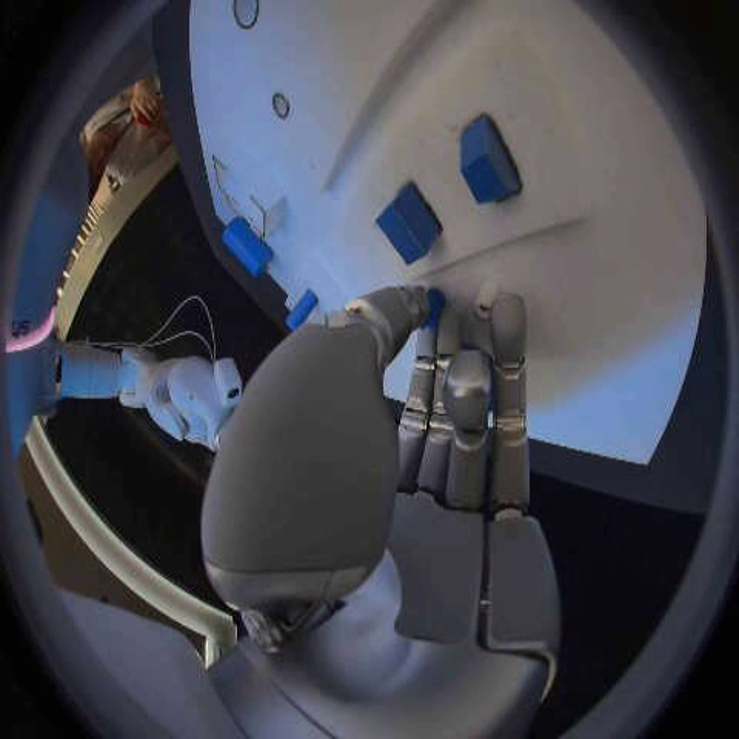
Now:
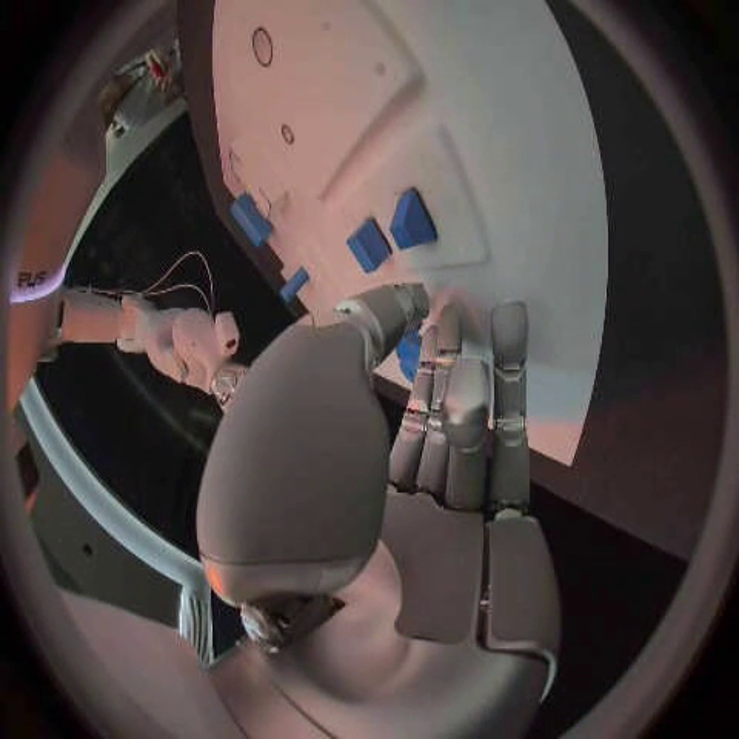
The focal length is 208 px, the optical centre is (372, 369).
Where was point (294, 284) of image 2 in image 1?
[301, 310]
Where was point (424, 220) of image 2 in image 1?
[502, 160]
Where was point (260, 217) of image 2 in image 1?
[257, 240]
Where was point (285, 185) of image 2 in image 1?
[281, 184]
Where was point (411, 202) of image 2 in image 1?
[482, 134]
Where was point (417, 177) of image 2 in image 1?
[488, 97]
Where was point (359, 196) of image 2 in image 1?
[388, 157]
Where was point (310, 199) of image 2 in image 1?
[314, 192]
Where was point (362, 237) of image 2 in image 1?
[403, 207]
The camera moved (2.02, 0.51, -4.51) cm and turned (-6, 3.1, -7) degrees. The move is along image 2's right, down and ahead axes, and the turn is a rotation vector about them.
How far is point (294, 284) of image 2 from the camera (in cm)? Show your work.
Same point in image 1: (301, 310)
Lens distortion: too large to triangulate
Depth: about 22.6 cm
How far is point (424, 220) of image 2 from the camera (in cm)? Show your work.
Same point in image 1: (502, 160)
Lens distortion: too large to triangulate
Depth: about 8.6 cm
